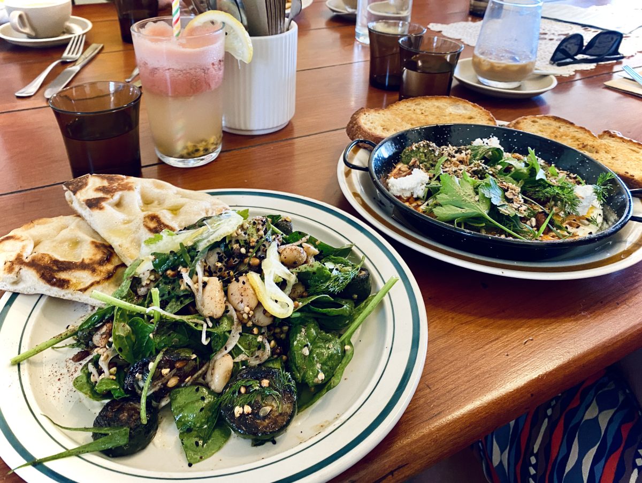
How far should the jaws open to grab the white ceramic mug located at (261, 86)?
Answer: about 8.0 centimeters
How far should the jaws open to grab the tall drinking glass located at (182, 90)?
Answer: about 7.5 centimeters
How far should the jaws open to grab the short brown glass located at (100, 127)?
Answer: about 8.8 centimeters
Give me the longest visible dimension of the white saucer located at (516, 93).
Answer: about 12.9 centimeters
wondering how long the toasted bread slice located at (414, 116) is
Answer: about 16.3 centimeters
